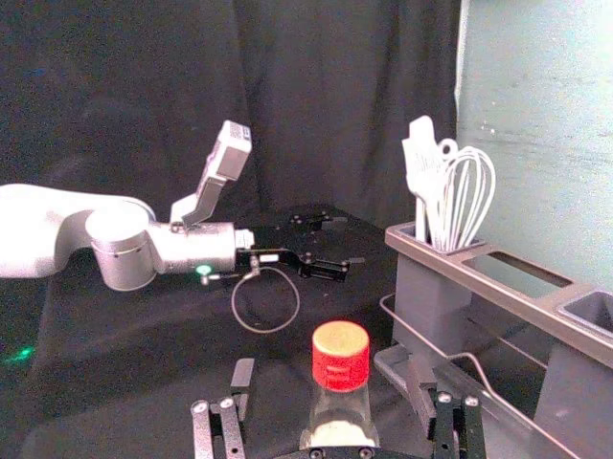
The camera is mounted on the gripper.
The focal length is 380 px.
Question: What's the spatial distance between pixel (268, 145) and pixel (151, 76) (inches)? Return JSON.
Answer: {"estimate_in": 10.6}

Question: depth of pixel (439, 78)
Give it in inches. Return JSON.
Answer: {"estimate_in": 33.6}

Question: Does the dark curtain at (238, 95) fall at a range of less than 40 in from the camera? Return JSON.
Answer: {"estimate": true}

